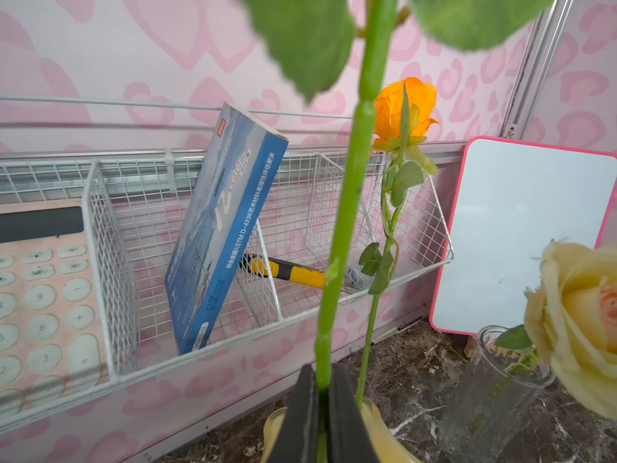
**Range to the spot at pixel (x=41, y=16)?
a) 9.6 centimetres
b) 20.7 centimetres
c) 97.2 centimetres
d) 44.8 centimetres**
b

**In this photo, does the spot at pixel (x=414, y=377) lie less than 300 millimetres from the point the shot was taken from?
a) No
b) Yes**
a

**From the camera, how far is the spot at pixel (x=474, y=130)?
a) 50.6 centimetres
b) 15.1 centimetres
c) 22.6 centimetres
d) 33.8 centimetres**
a

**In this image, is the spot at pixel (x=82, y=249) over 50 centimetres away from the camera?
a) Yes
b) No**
b

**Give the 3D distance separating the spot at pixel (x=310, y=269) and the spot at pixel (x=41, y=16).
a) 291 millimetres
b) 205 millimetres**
a

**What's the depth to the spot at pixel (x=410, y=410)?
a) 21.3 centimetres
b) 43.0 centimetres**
b

